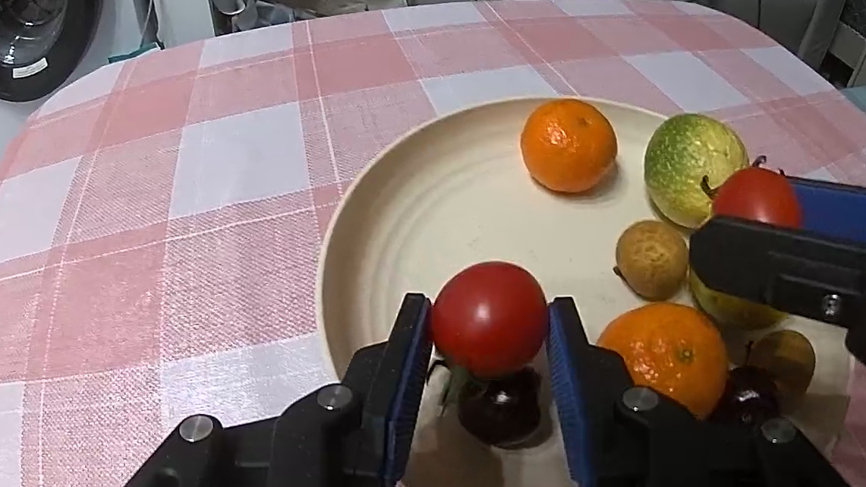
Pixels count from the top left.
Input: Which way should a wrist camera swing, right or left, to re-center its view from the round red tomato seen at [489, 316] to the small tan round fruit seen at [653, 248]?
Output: right
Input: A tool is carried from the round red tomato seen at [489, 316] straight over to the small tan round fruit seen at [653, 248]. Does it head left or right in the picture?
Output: right
